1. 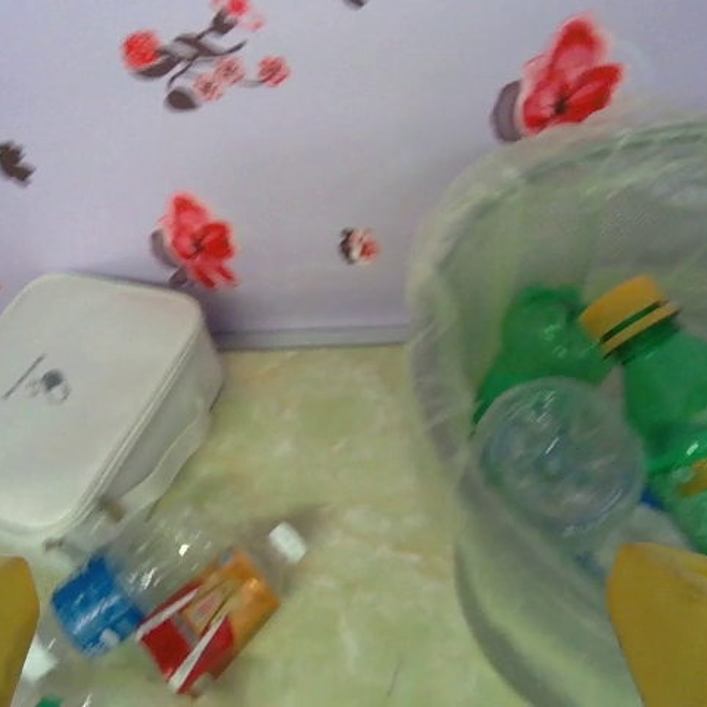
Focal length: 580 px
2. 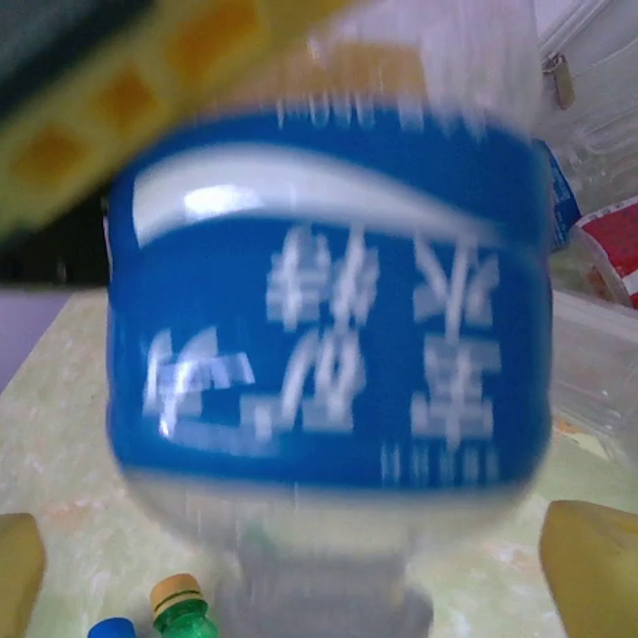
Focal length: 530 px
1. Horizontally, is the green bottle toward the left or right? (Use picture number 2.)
left
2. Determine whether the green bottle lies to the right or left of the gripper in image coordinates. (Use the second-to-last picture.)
right
